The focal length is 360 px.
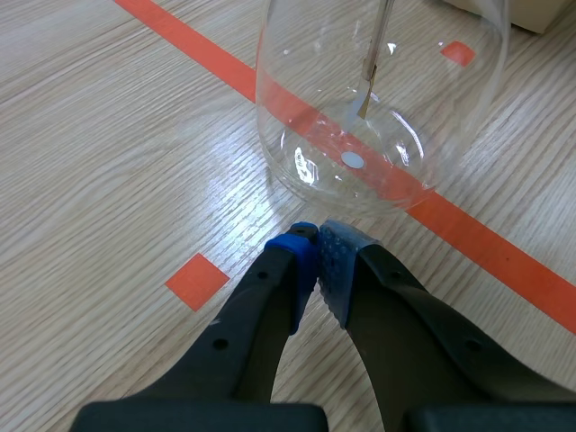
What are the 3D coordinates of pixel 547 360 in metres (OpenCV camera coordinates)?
(0.099, 0.053, 0.135)

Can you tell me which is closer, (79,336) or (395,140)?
(79,336)

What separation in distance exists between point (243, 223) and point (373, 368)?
0.09 meters

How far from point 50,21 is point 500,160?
0.31 m

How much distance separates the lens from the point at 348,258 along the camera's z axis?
3.95 inches

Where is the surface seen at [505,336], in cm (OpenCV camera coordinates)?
(8.6, 4.5, 14.0)

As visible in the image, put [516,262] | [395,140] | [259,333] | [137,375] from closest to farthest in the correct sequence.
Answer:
[259,333]
[137,375]
[516,262]
[395,140]

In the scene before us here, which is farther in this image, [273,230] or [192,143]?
[192,143]

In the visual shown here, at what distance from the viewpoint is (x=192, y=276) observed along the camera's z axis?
0.503 ft

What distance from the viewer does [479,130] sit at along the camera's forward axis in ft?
0.64

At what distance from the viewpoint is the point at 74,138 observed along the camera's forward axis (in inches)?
7.59

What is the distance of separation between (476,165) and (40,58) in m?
0.27

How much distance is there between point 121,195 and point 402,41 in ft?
0.66

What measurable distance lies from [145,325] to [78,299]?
3.3cm

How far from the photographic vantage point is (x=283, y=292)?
3.58 inches

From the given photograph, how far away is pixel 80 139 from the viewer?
19.2 centimetres

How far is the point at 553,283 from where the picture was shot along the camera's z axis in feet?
0.49

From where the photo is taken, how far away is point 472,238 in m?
0.16

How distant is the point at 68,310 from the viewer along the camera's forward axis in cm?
14.6

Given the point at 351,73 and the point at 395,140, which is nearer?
the point at 395,140

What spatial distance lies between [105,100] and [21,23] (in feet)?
0.36

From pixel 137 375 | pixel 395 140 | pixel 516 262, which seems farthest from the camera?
pixel 395 140

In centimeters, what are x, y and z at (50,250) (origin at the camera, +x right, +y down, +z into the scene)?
(-11.0, 1.2, 16.0)
